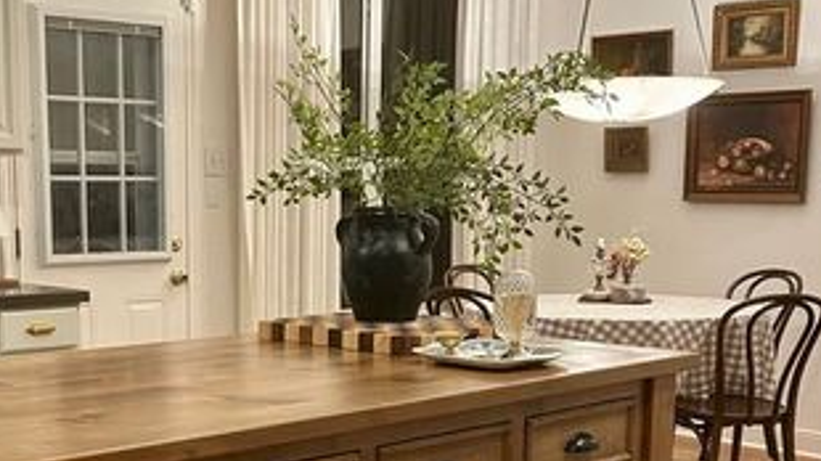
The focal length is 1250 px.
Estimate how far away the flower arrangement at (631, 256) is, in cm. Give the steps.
Opposite edges: (639, 236), (614, 280)
Physical size ≈ 20.4 cm
Size in pixels = √((639 − 614)² + (280 − 236)²) = 51 px
Distance from the camera = focal length × physical size / size in pixels = 1250 × 20.4 / 51 = 500.0 cm
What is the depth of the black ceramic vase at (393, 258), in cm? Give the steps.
Opposite edges: (386, 207), (386, 323)
Physical size ≈ 24.4 cm
Size in pixels = 323 − 207 = 116 px
Distance from the camera = focal length × physical size / size in pixels = 1250 × 24.4 / 116 = 262.9 cm
